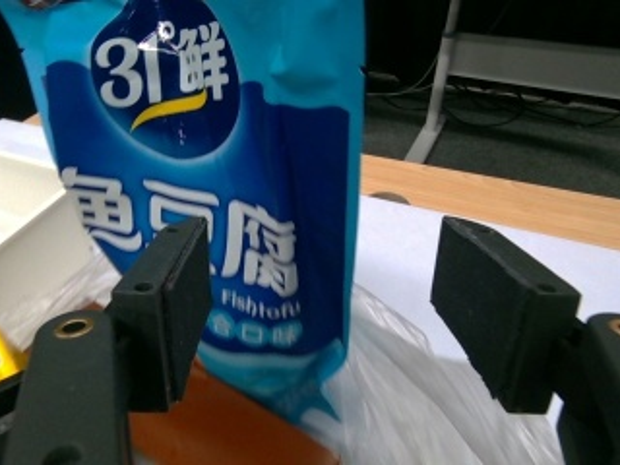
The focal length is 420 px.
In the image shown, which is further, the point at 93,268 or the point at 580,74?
the point at 580,74

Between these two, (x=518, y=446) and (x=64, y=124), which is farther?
(x=518, y=446)

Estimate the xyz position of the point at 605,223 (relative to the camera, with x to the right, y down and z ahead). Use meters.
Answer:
(0.269, -0.008, 0.398)

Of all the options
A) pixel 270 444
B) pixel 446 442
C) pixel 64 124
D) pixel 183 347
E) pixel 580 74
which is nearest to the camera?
pixel 183 347

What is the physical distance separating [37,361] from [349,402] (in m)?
0.223

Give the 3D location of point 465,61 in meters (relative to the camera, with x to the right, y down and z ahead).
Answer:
(0.544, -0.603, 1.506)

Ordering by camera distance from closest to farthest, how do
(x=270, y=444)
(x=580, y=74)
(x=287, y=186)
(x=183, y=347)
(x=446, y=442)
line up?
1. (x=183, y=347)
2. (x=287, y=186)
3. (x=270, y=444)
4. (x=446, y=442)
5. (x=580, y=74)

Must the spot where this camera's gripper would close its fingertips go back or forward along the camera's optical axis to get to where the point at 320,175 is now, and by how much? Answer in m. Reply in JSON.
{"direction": "forward", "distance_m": 0.028}

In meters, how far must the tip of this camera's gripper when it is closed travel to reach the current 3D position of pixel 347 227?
0.041

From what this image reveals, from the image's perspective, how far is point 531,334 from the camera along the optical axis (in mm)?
74

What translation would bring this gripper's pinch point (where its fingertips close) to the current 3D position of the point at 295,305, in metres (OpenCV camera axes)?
(-0.009, 0.024, 0.062)

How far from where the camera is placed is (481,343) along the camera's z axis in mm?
86

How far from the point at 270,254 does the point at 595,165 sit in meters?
1.700

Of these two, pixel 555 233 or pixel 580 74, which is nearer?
pixel 555 233

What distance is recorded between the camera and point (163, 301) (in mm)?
70

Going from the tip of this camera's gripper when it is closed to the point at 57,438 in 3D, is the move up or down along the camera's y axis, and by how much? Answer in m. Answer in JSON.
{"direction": "down", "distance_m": 0.017}

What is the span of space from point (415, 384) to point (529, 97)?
1914mm

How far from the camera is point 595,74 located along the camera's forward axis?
1.380 m

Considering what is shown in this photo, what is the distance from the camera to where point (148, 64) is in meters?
0.148

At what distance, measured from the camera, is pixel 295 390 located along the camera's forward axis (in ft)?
0.697

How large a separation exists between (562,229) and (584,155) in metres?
1.413

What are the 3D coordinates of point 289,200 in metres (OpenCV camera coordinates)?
(-0.007, -0.011, 0.148)

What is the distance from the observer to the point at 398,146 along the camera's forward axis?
164.5cm

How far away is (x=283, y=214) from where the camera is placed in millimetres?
150

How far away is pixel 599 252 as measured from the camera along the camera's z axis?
13.61 inches

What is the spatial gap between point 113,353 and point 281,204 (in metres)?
0.095

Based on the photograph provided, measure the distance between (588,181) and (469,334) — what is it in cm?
163.7
